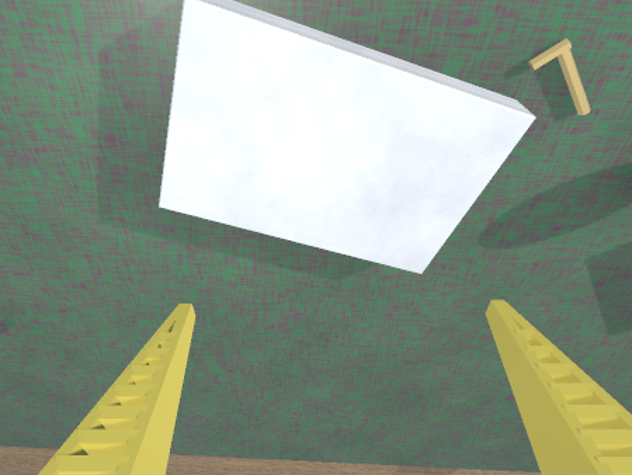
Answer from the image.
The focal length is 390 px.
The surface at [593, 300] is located 288 millimetres from the end effector's fingertips.
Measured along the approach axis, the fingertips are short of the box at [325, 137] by 105 millimetres.
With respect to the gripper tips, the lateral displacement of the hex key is 122 millimetres to the right.
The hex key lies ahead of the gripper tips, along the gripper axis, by 124 millimetres.
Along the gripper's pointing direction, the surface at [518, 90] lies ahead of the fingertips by 129 millimetres.
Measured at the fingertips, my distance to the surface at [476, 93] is 137 millimetres.
